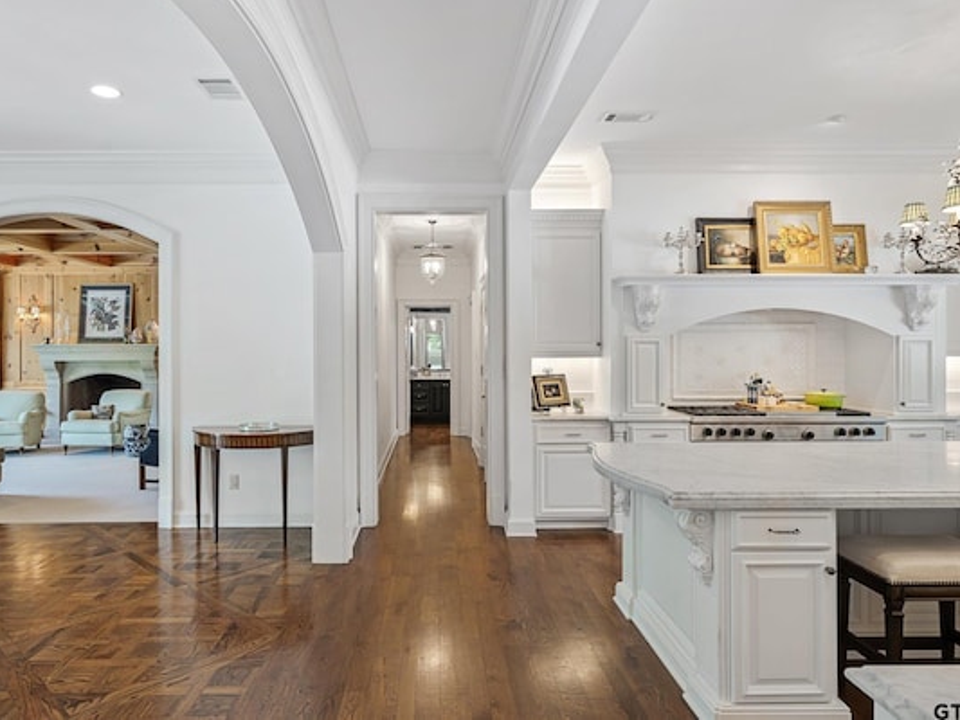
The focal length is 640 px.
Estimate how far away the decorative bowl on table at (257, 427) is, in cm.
484.2
